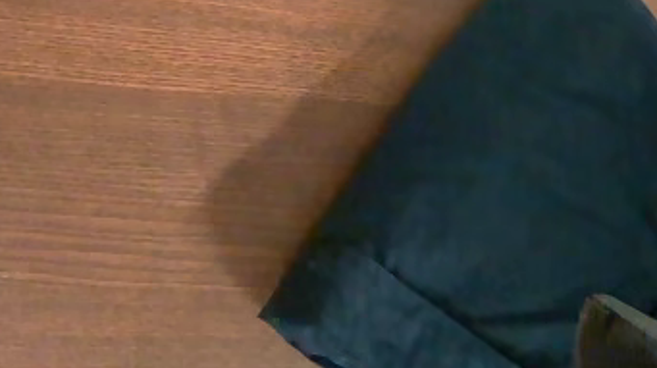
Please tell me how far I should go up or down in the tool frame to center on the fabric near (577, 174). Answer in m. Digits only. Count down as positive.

0.119

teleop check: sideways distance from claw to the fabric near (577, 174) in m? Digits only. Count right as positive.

0.173

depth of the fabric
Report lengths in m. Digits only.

0.361

